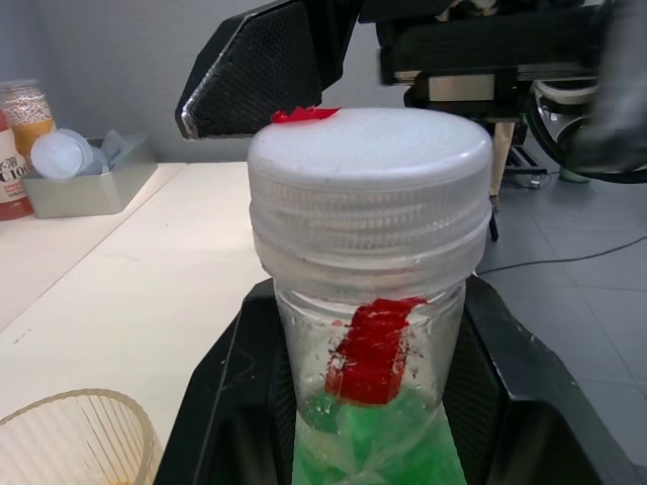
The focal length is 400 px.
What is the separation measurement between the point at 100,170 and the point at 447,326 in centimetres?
52.6

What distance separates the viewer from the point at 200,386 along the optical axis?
59mm

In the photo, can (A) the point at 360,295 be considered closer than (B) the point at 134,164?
Yes

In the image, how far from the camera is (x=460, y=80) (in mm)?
106

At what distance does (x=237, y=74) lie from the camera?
0.073 metres

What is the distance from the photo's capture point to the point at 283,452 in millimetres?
61

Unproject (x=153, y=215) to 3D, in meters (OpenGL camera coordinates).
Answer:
(-0.208, 0.032, -0.485)

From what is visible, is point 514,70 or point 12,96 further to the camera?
point 12,96

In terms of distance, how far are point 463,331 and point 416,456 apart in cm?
2.8

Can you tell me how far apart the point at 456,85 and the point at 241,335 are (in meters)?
0.088

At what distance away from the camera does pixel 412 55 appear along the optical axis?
0.104m

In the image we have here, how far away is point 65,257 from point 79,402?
0.317 m

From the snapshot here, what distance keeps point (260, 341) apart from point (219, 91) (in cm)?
4.4

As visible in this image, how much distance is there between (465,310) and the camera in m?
0.068

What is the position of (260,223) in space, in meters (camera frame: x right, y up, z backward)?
(-0.009, 0.003, -0.059)

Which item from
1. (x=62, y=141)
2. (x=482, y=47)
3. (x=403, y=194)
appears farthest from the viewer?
(x=62, y=141)

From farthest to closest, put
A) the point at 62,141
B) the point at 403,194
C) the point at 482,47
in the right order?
the point at 62,141
the point at 482,47
the point at 403,194

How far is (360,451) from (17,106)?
629mm

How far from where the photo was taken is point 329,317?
59 millimetres

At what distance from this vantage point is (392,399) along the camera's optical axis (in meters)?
0.063

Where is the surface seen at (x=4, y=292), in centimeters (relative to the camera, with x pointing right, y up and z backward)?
(-29.0, -4.6, -35.6)

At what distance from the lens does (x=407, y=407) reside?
6.7 centimetres

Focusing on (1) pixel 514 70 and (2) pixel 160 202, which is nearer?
(1) pixel 514 70
